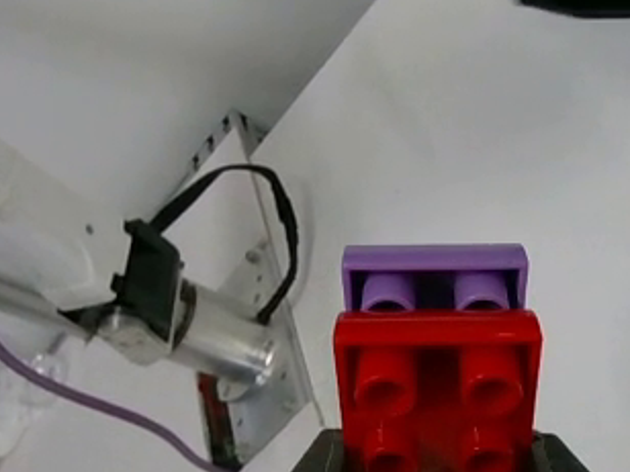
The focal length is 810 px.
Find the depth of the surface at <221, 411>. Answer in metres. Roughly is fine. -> Around 0.69m.
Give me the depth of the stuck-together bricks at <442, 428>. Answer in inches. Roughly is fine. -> About 5in.
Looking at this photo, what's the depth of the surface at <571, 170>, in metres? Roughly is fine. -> I'd estimate 0.50m.
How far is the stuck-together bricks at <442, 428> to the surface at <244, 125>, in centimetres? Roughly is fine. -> Around 82cm, point to point.
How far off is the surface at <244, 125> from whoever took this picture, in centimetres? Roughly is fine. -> The depth is 93cm.
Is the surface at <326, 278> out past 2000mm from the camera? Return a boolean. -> False
